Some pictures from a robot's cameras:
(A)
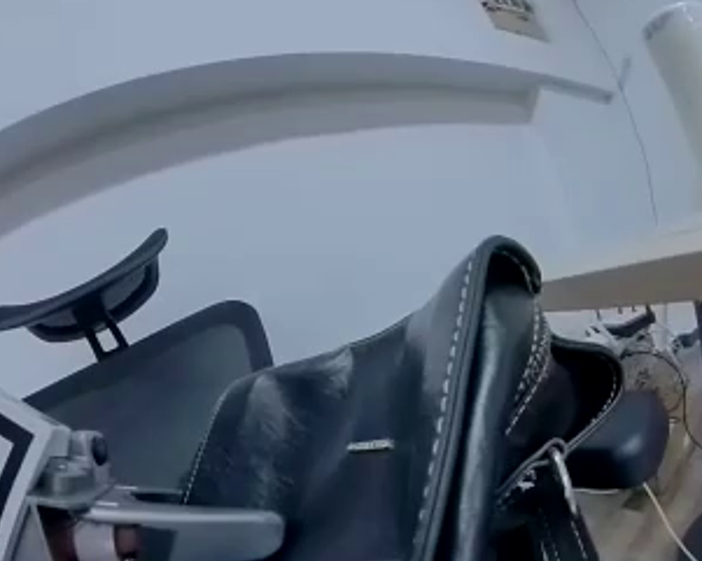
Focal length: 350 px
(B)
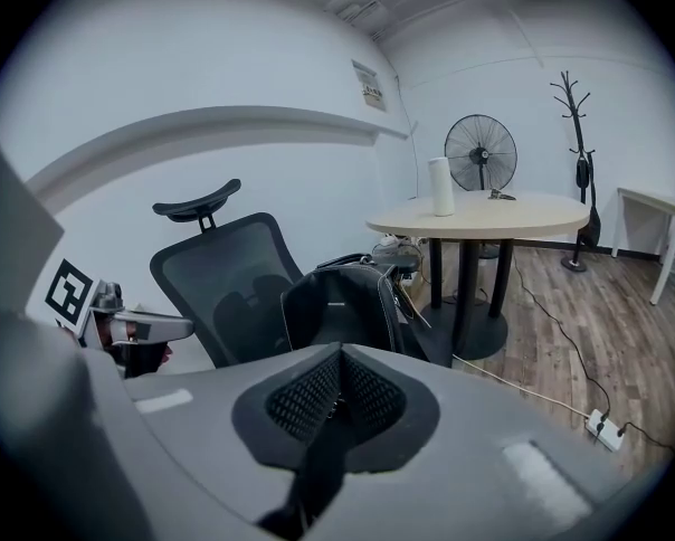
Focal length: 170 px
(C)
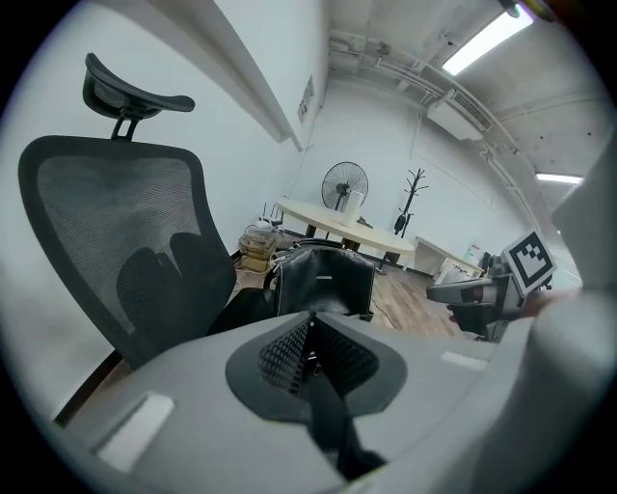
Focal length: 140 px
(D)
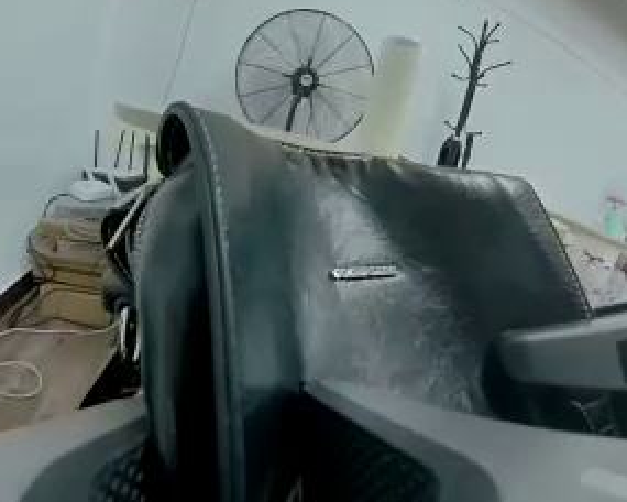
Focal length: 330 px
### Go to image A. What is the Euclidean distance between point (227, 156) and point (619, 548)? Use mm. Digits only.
1412

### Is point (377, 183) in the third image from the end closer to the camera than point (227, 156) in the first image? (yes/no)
No.

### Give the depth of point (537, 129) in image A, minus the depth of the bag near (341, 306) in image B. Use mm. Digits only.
1085

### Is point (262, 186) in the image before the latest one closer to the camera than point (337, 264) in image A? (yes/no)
No.

